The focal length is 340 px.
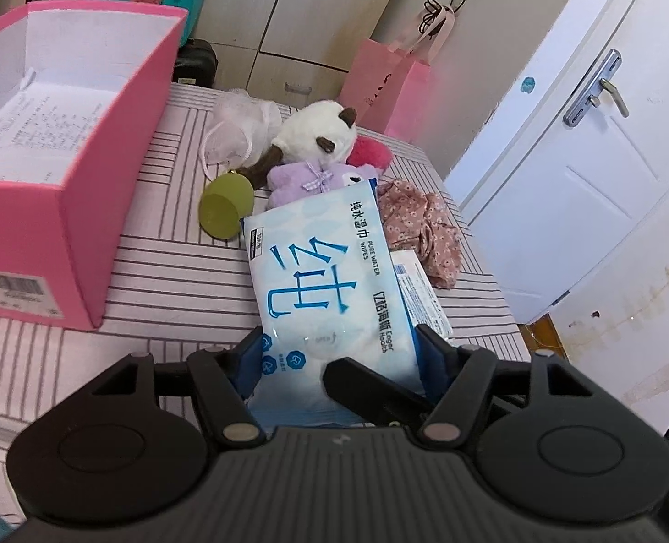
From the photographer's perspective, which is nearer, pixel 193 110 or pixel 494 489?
pixel 494 489

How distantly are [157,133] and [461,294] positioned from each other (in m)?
0.340

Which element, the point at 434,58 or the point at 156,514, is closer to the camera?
the point at 156,514

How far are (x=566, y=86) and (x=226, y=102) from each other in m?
0.648

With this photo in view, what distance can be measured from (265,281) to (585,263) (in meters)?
1.349

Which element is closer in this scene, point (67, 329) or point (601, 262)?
point (67, 329)

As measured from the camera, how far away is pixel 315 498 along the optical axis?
44mm

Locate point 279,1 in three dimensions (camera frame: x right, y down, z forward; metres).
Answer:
(-0.170, -0.802, 0.778)

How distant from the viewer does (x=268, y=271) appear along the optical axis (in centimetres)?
16.6

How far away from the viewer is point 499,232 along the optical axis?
2.758 feet

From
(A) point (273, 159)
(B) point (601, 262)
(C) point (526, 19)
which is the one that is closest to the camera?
(A) point (273, 159)

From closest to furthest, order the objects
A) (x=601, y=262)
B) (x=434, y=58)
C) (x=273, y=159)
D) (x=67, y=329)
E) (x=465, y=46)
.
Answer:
1. (x=67, y=329)
2. (x=273, y=159)
3. (x=465, y=46)
4. (x=434, y=58)
5. (x=601, y=262)

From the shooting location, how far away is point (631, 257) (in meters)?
0.976

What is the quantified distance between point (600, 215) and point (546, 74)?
0.617 m

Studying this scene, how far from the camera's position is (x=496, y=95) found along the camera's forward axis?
1.789ft

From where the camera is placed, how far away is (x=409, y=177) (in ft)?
1.402

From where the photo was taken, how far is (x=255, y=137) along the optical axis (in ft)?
0.906

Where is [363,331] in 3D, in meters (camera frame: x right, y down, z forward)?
(0.012, 0.025, 0.141)

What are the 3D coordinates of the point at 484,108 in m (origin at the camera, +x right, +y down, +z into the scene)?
(0.298, -0.320, 0.576)

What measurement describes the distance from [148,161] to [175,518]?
29.1 centimetres

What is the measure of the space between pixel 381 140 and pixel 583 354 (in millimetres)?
1340

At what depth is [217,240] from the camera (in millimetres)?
241

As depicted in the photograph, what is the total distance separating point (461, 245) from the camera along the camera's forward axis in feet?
1.241
